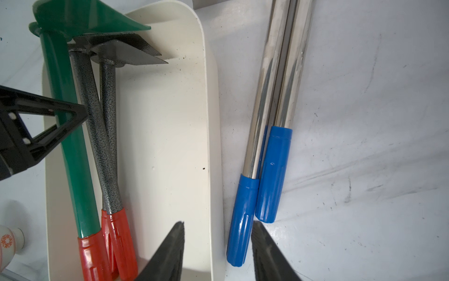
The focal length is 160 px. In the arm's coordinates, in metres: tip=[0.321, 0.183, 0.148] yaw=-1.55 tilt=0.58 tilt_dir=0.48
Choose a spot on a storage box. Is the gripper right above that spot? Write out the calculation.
Storage box: at (165, 146)
Going straight down, the gripper lands at: (243, 187)
Gap right in the image ≈ -0.127 m
Gap up in the image ≈ 0.050 m
Image right, in the arm's axes = (cos(yaw), sin(yaw)) = (cos(-1.55), sin(-1.55)) = (0.021, -1.000)
Image up, in the arm's axes = (-sin(yaw), cos(yaw)) = (1.000, 0.021)
Move = gap right × image right + gap up × image up = -0.127 × (0.021, -1.000) + 0.050 × (1.000, 0.021) = (0.047, 0.128) m
Target = tip + move = (0.321, 0.183) + (0.047, 0.128) = (0.368, 0.311) m
Distance to move = √(0.047² + 0.128²) = 0.136 m
Lined up (within 0.02 m)? 0.136 ≥ 0.02, so no
